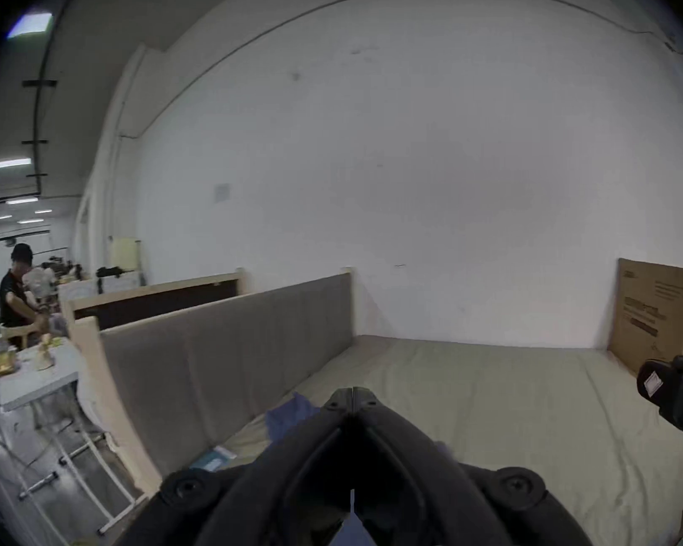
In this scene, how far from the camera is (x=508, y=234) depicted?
0.954m

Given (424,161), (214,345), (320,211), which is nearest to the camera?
(214,345)

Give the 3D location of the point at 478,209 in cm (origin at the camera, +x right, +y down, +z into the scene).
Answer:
(65.5, -31.9, 100.8)

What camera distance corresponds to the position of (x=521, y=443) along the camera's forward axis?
373 mm

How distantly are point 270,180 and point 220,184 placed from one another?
22.99 inches

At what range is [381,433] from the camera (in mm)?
67

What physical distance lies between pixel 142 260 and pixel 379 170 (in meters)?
3.482

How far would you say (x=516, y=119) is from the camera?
843 mm

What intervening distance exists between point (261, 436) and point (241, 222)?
59.29 inches

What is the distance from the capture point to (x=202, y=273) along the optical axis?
1.958 m

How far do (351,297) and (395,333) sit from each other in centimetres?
31.0

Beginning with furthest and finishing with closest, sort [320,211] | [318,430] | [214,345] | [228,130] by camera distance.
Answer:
1. [228,130]
2. [320,211]
3. [214,345]
4. [318,430]

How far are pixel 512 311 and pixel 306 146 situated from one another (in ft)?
4.913

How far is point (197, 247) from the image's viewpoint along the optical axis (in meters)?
1.957

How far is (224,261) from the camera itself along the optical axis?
179.3cm

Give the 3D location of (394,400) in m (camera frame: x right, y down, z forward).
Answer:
(0.163, 0.395, 0.660)

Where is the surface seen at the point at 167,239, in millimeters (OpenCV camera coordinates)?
(-1982, -416, 2252)

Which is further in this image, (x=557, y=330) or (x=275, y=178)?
(x=275, y=178)

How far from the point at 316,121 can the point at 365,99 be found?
0.335 m

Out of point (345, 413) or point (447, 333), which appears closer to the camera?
point (345, 413)

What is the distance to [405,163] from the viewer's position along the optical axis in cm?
113.9

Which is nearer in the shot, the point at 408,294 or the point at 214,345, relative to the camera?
the point at 214,345

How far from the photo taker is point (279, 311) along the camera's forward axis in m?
0.726
